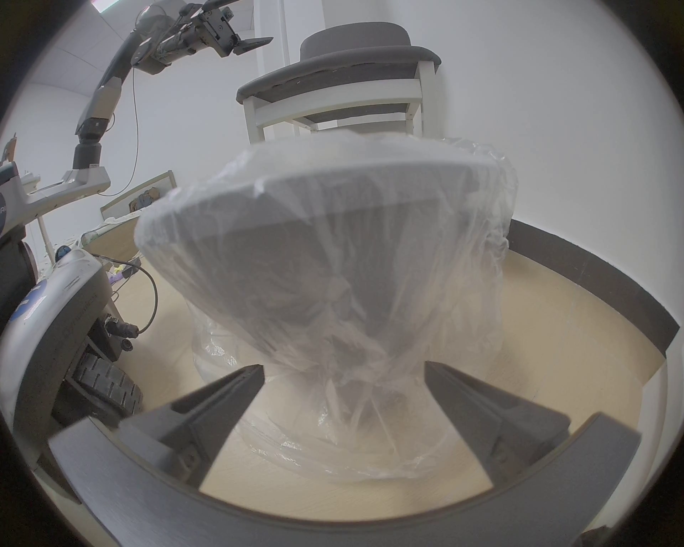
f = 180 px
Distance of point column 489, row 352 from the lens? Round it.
Its depth is about 22 cm.

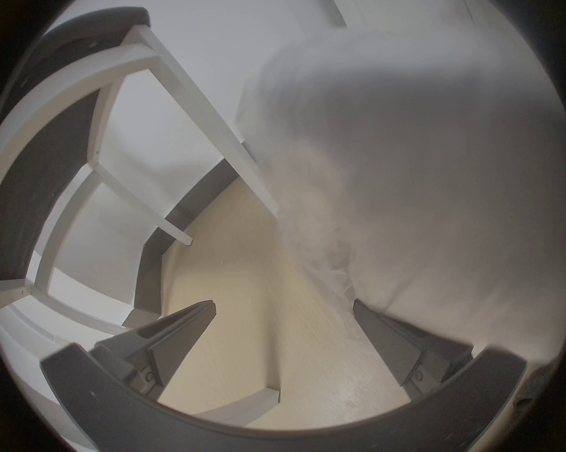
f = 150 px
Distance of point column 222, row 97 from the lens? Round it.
Its depth is about 40 cm.

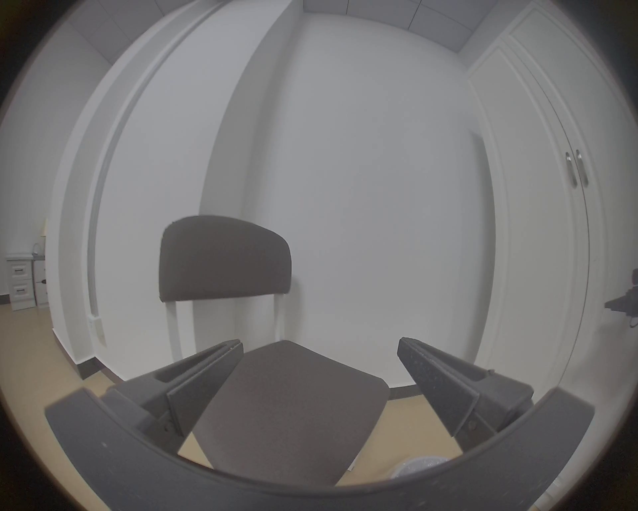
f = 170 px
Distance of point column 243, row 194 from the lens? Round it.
Its depth is about 65 cm.

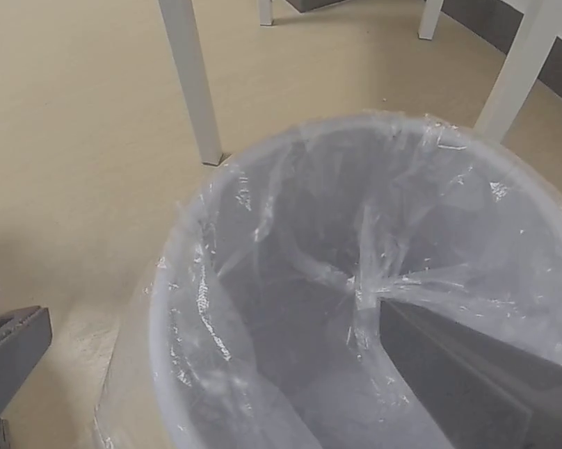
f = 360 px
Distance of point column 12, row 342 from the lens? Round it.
Its depth is about 7 cm.

